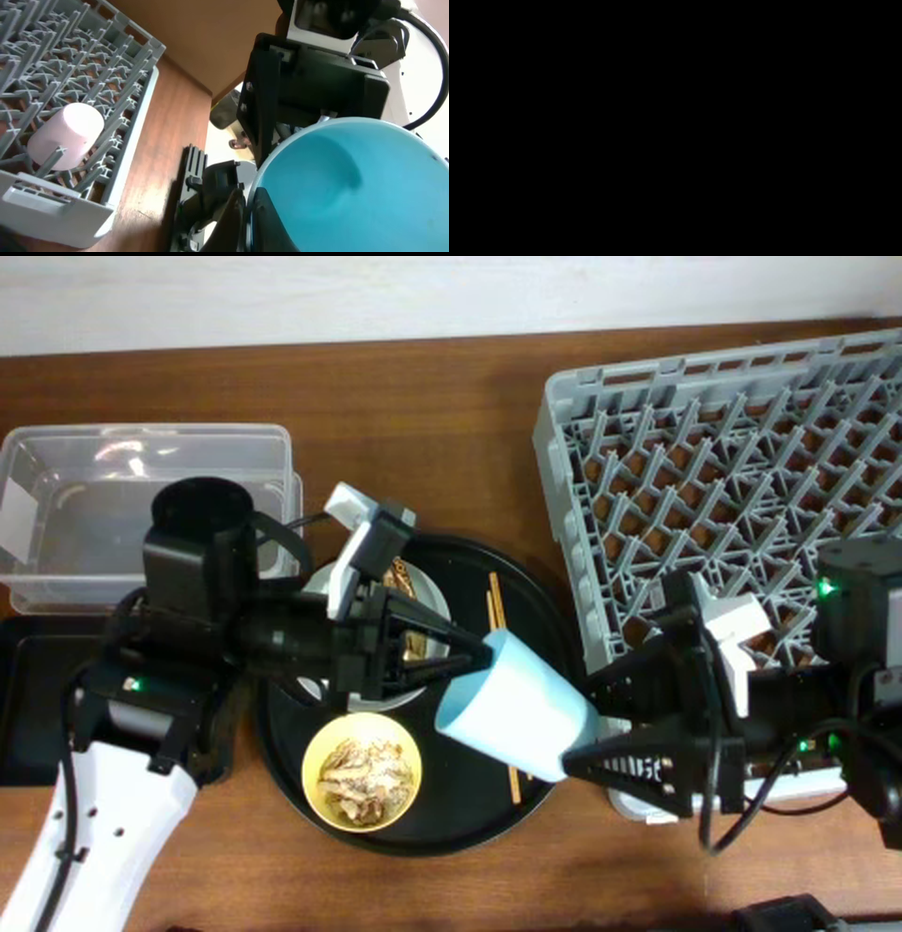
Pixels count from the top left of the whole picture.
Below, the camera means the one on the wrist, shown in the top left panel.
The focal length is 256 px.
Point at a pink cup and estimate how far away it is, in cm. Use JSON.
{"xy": [66, 135], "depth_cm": 34.0}
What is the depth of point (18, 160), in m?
0.356
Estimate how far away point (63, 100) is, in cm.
45.7
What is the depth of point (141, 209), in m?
0.466
